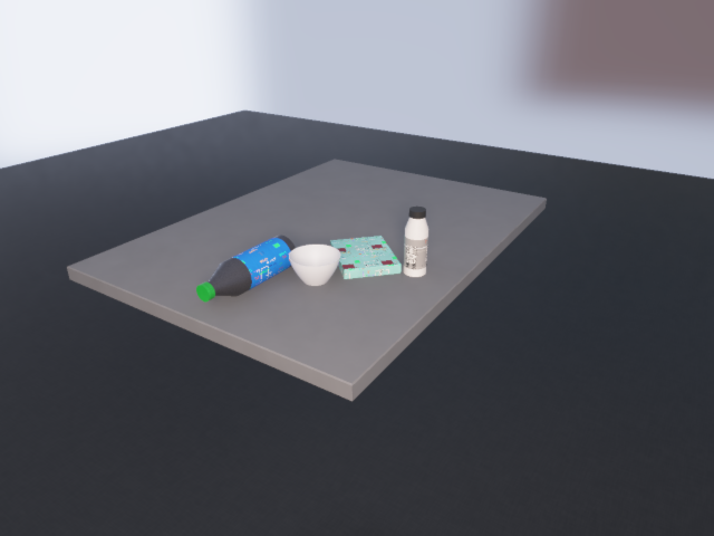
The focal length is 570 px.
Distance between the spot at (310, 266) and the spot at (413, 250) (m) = 0.19
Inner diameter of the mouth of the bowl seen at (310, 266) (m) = 0.09
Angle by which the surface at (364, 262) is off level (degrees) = 2
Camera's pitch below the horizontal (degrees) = 27
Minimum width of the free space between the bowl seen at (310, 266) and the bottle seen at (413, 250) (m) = 0.12
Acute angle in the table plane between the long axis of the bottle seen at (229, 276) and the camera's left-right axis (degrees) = 55
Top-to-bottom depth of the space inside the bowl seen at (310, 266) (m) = 0.04
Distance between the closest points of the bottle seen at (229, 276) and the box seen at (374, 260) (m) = 0.08
